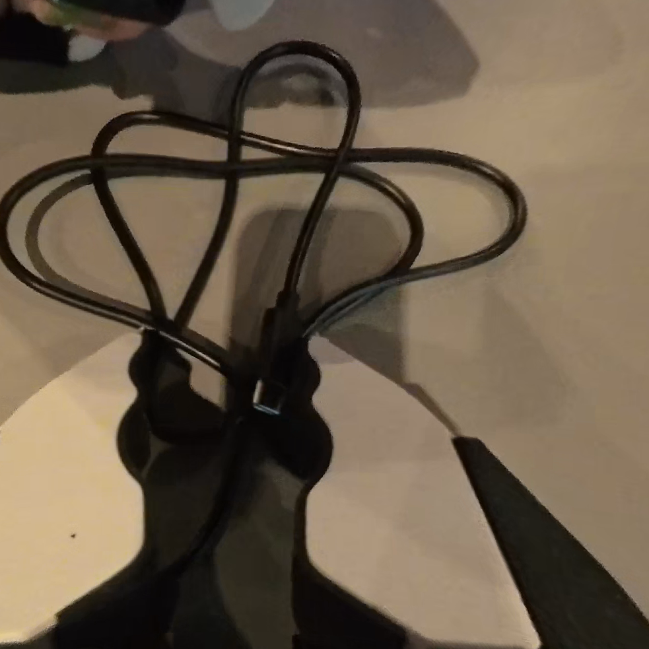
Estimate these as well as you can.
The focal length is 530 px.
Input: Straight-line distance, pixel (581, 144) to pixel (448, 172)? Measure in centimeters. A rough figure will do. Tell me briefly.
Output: roughly 4 cm
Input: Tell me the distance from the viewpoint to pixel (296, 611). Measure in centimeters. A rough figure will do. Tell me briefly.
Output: Its depth is about 7 cm.
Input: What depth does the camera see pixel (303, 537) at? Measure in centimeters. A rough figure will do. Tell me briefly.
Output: It's 7 cm away.
